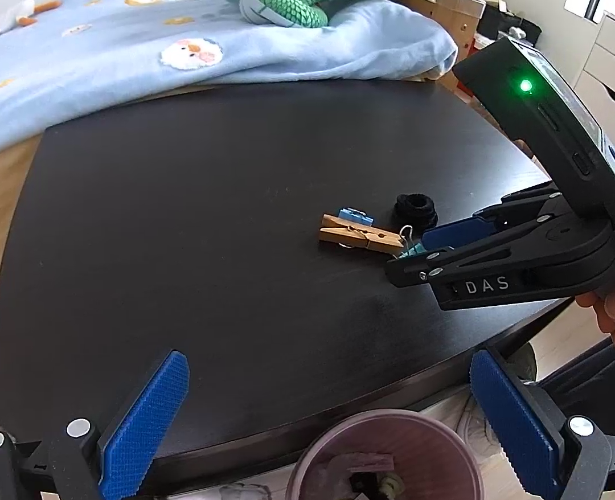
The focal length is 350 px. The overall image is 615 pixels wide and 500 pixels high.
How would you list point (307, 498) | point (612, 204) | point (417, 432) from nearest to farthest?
1. point (612, 204)
2. point (417, 432)
3. point (307, 498)

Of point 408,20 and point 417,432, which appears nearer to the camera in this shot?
point 417,432

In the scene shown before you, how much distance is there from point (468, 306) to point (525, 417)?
8.5 cm

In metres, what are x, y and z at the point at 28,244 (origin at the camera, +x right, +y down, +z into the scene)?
(-0.234, -0.006, 0.224)

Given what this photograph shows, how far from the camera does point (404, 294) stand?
0.756ft

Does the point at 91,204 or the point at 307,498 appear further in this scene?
the point at 307,498

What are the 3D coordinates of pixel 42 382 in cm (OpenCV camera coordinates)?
(-16.6, 8.0, 16.0)

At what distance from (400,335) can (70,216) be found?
10.82 inches

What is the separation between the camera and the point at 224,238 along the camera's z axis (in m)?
0.25

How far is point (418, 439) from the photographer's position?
1.188 feet

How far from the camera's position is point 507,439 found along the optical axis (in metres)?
0.07

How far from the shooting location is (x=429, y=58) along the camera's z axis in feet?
1.49

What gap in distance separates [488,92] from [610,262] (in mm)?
83

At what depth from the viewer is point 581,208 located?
109 mm

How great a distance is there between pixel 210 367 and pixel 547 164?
19.5 centimetres

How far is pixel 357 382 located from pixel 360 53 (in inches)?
17.87

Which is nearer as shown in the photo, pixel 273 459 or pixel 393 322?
pixel 393 322

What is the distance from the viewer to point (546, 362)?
24.87 inches

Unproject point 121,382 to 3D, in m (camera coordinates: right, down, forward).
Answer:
(-0.109, 0.075, 0.171)

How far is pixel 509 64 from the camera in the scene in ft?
0.35

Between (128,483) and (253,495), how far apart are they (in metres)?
0.47

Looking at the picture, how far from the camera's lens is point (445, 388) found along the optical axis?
51.9 cm

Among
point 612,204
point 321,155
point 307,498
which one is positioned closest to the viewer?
point 612,204
